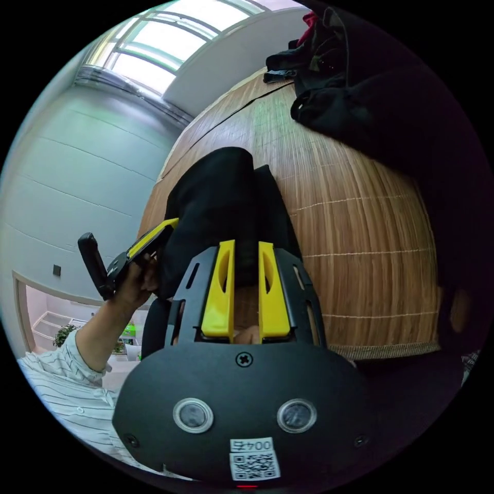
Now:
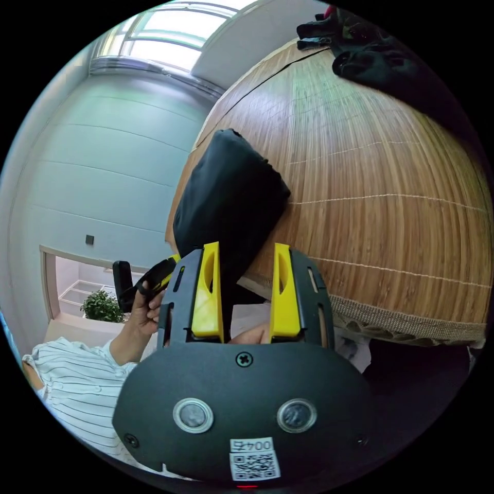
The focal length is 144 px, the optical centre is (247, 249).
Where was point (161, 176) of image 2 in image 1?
[126, 206]
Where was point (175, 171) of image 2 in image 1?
[141, 200]
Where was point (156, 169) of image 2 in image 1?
[122, 198]
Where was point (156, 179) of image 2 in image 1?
[122, 208]
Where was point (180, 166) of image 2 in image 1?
[146, 196]
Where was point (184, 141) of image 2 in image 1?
[151, 169]
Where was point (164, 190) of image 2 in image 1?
[129, 220]
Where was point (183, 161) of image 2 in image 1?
[149, 191]
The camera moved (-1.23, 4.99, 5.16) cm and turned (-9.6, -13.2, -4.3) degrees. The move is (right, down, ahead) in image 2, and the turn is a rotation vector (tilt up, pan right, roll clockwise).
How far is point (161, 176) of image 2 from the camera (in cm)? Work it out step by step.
Match in image 1: (126, 206)
Lens distortion: too large to triangulate
Estimated depth ≈ 168.1 cm
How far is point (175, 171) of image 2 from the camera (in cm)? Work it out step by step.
Match in image 1: (141, 200)
Lens distortion: too large to triangulate
Estimated depth ≈ 178.3 cm
